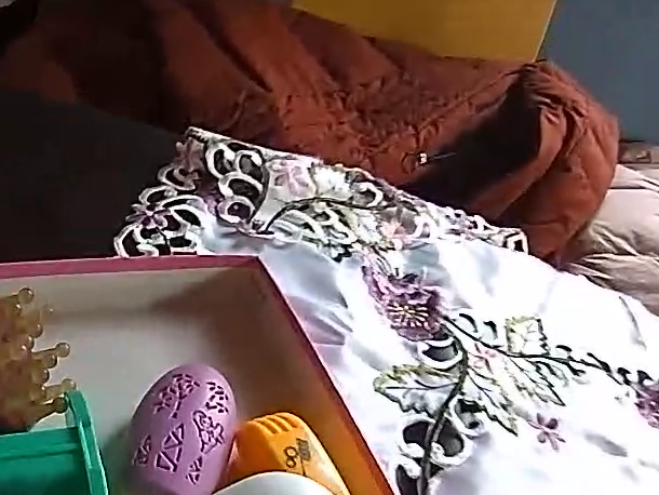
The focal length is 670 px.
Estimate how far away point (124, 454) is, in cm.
26.0
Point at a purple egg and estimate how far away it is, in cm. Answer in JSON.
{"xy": [183, 424], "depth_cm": 26.7}
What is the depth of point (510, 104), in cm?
74.2
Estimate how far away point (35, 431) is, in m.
0.255
